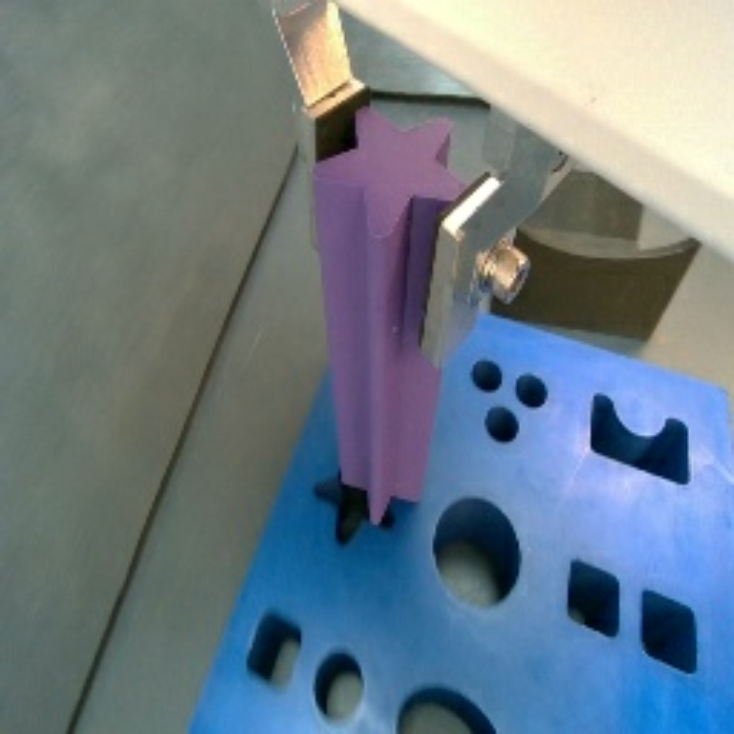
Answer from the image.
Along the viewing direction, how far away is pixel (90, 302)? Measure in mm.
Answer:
292 millimetres
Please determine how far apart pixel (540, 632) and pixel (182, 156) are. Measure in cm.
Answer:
35.6 centimetres
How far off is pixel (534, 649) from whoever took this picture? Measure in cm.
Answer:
20.4 centimetres
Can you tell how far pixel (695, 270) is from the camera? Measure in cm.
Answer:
36.5 centimetres
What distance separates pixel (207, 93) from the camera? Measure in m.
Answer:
0.396 metres
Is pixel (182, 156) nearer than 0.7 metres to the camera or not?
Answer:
yep
